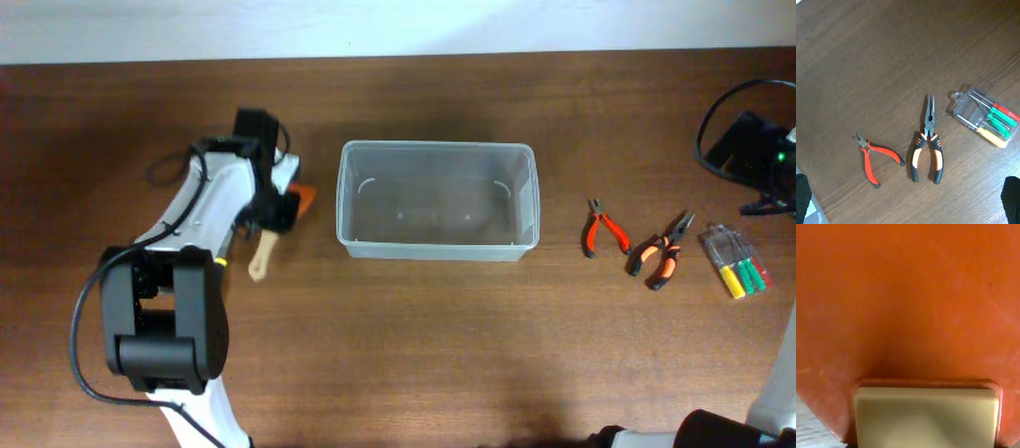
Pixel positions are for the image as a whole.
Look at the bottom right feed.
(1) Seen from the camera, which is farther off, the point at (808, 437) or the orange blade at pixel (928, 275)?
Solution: The point at (808, 437).
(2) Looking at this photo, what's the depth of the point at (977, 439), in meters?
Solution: 0.08 m.
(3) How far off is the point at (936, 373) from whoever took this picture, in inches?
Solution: 3 in.
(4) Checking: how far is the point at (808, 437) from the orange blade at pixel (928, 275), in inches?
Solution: 4 in.
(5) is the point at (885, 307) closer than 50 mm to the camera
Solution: Nope.
